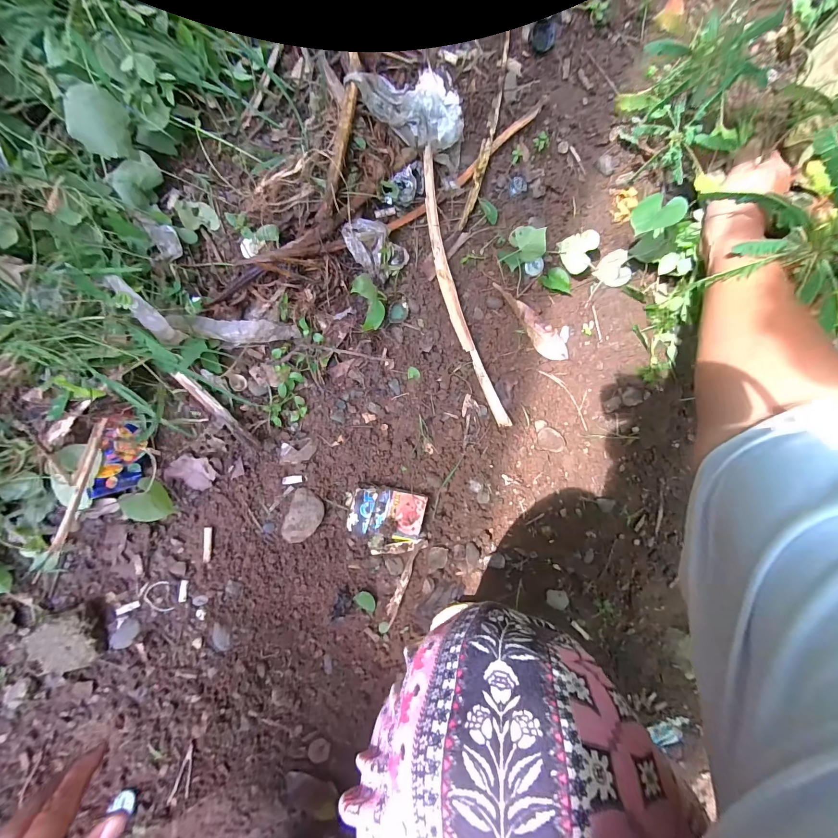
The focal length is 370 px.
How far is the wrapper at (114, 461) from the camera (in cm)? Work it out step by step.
Endpoints: (129, 422), (107, 497)
Real size ≈ 8.4 cm
Size in the image = √((129 − 107)² + (497 − 422)²) = 78 px
Distance = focal length × real size ÷ size in the image = 370 × 8.4 ÷ 78 = 39.8 cm
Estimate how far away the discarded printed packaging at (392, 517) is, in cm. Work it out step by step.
Endpoints: (346, 521), (424, 521)
Real size ≈ 9.7 cm
Size in the image = 424 − 346 = 78 px
Distance = focal length × real size ÷ size in the image = 370 × 9.7 ÷ 78 = 46.0 cm
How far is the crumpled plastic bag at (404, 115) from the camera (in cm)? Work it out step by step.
Endpoints: (347, 76), (456, 168)
Real size ≈ 16.4 cm
Size in the image = √((456 − 347)² + (168 − 76)²) = 143 px
Distance = focal length × real size ÷ size in the image = 370 × 16.4 ÷ 143 = 42.4 cm
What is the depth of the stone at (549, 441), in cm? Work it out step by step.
Endpoints: (537, 440), (564, 440)
Real size ≈ 3.7 cm
Size in the image = 564 − 537 = 27 px
Distance = focal length × real size ÷ size in the image = 370 × 3.7 ÷ 27 = 50.7 cm
